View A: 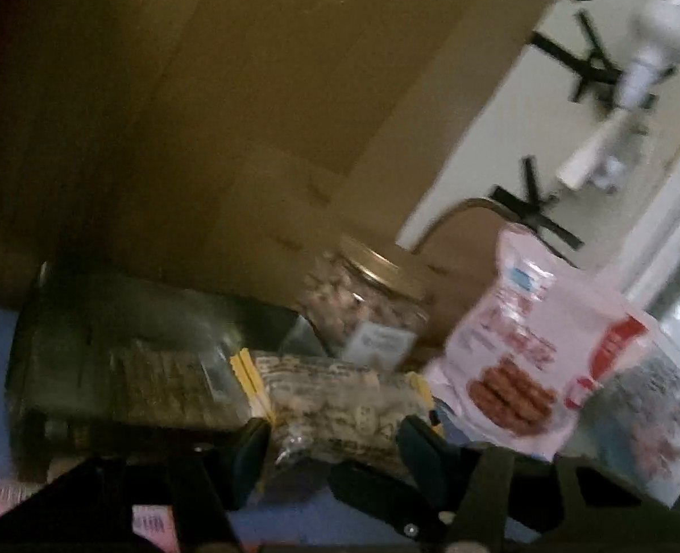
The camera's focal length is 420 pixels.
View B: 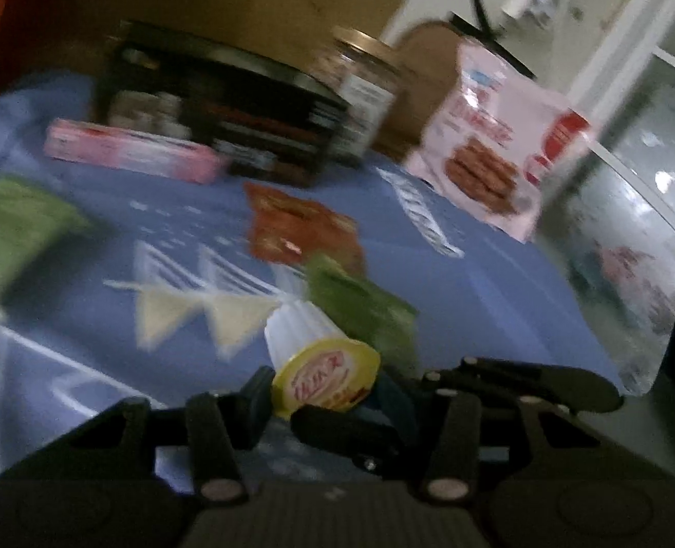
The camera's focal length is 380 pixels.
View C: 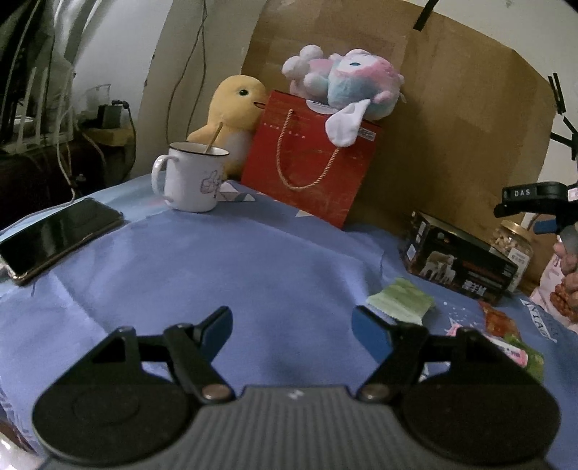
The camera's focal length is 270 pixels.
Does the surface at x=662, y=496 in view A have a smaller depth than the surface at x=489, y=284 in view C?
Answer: No
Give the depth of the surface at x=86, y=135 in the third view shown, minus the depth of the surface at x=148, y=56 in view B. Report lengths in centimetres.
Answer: 20.3 centimetres
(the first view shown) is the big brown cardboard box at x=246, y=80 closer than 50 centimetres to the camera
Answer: Yes
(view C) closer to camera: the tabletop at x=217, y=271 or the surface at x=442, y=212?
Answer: The tabletop at x=217, y=271
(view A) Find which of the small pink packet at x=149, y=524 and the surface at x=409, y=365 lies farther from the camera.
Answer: The surface at x=409, y=365
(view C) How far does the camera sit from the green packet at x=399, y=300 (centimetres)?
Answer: Around 25.3 centimetres
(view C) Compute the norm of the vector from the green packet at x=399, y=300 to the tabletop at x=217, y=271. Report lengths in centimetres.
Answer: Around 18.0 centimetres
